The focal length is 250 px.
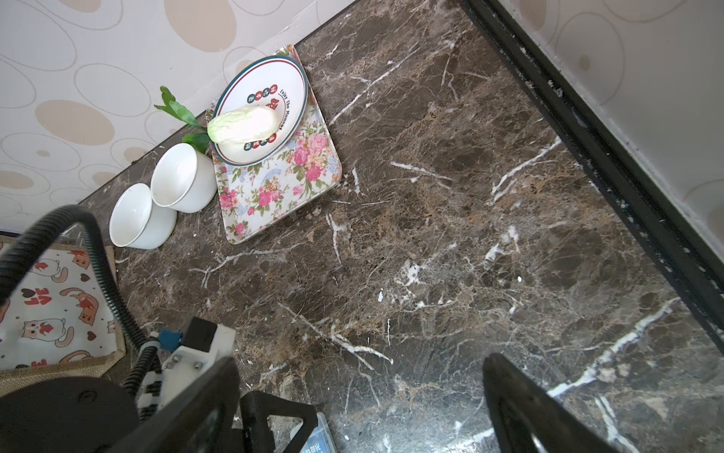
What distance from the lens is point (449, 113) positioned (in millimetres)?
334

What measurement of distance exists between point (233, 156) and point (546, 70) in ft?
1.58

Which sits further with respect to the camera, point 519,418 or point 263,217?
point 263,217

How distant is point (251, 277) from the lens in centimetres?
38.3

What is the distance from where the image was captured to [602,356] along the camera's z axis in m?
0.23

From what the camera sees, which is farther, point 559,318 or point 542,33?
point 542,33

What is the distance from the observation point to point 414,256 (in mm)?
306

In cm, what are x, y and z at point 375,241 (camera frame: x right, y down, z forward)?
(1.9, 2.0, 32.9)

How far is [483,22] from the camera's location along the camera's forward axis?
1.196 ft

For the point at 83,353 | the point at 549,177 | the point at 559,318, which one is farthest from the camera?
the point at 83,353

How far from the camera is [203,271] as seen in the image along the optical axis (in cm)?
42.0

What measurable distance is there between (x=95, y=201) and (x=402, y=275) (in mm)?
732

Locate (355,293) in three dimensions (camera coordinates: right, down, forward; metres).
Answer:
(-0.007, 0.081, 0.322)

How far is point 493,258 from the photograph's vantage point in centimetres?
27.7

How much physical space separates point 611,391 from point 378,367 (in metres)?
0.21

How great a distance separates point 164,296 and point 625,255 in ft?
2.05

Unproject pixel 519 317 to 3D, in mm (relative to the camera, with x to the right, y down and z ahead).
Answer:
(160, 87, 256)

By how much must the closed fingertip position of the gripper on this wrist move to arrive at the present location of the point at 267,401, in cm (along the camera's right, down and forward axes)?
(-7.6, 8.3, 11.1)

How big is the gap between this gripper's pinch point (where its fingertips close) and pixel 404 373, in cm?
21.7

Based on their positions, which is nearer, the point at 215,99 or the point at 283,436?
the point at 283,436

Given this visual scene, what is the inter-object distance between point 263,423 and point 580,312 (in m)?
0.29

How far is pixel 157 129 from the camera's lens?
0.57m

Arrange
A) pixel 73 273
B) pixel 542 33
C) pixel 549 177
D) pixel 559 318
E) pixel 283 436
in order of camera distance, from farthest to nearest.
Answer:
pixel 73 273, pixel 542 33, pixel 283 436, pixel 549 177, pixel 559 318

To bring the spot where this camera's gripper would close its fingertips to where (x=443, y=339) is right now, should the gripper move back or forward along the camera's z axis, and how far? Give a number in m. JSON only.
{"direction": "forward", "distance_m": 0.180}

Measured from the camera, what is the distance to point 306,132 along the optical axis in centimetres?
40.9

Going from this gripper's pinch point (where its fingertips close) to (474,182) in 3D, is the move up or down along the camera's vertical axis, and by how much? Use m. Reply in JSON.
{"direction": "up", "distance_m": 0.098}

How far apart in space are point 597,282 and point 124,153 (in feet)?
2.85
